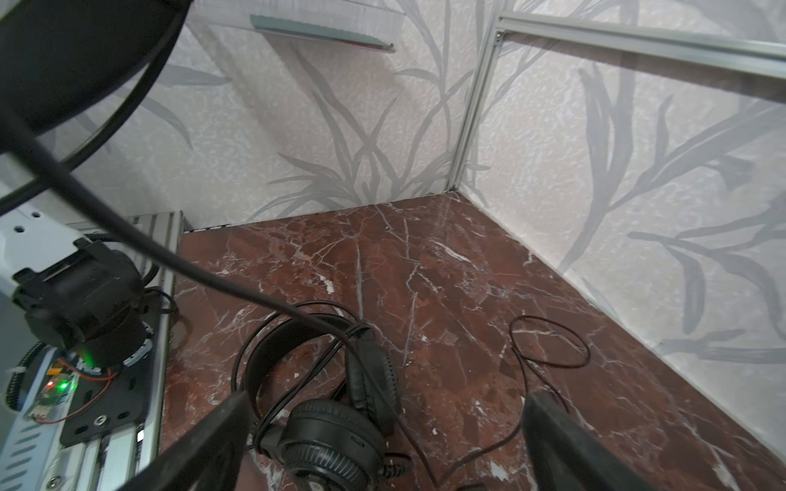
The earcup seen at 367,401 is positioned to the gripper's left.
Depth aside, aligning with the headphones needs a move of 0.044 m to the left and 0.157 m down.
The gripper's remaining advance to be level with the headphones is 0.078 m.
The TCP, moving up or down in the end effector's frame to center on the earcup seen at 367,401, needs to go 0.164 m down.
